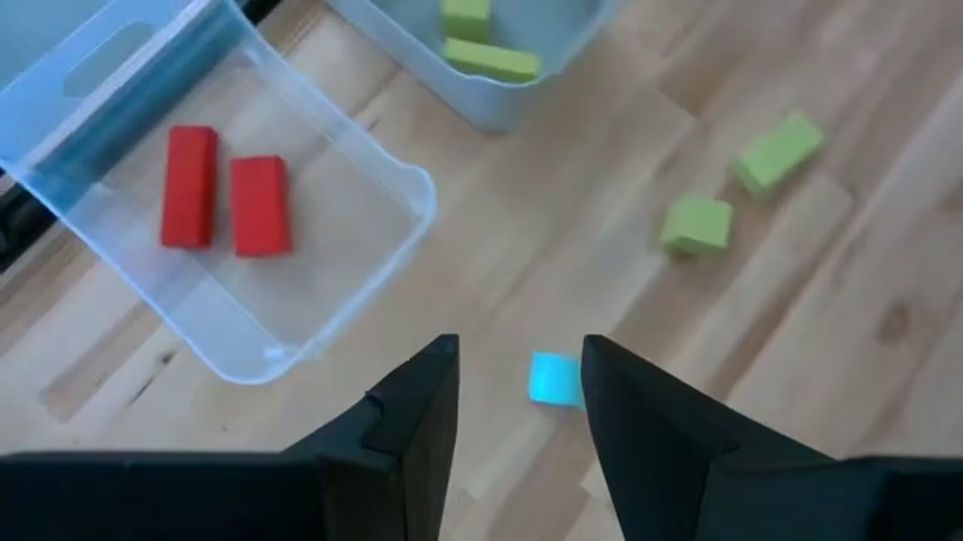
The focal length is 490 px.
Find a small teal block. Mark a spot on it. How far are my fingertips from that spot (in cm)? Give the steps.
Where the fingertips would meet: at (529, 360), depth ≈ 11.0 cm
Small teal block: at (555, 380), depth ≈ 30.2 cm
Forward = object depth − fingertip depth = 30.2 − 11.0 = 19.2 cm
Right of the fingertips ≈ 3.4 cm
Down from the fingertips ≈ 4.6 cm
Distance = √(forward² + right² + down²) = √(19.2² + 3.4² + 4.6²) = 20.0 cm
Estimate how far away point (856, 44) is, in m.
0.37
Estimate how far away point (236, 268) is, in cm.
31.3
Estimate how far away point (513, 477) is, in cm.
30.7
